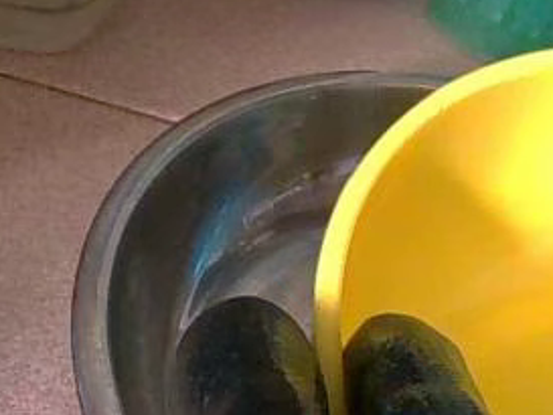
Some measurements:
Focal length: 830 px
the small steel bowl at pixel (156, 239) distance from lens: 15.8 centimeters
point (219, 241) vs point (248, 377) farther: point (219, 241)
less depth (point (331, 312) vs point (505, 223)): point (331, 312)
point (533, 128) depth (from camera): 14.4 centimeters
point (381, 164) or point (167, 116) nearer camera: point (381, 164)
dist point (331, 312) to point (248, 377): 2.4 centimeters
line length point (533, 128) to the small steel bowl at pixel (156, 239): 7.2 centimeters
